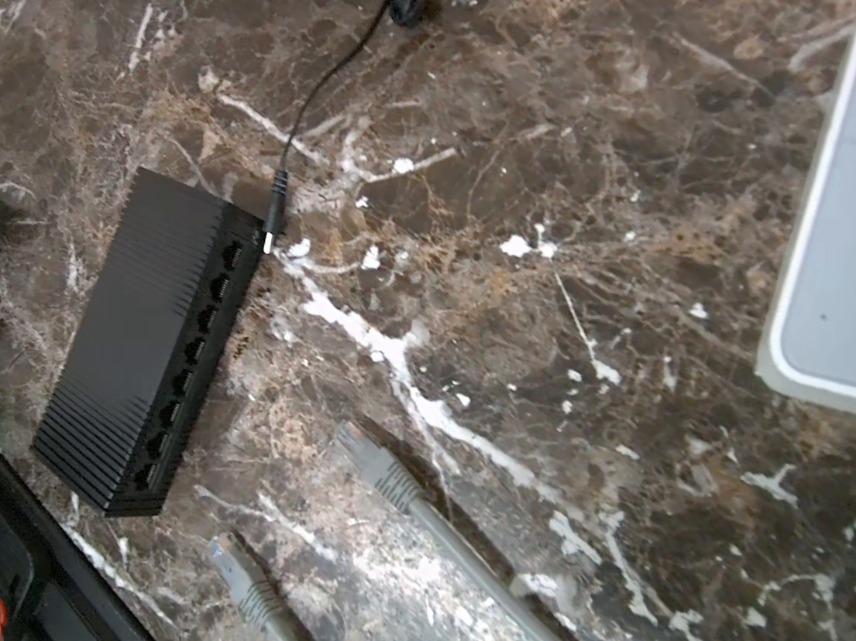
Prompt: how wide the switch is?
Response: Roughly 2.8in.

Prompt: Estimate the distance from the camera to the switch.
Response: I'd say 9.1in.

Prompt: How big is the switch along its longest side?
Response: 5.4in end to end.

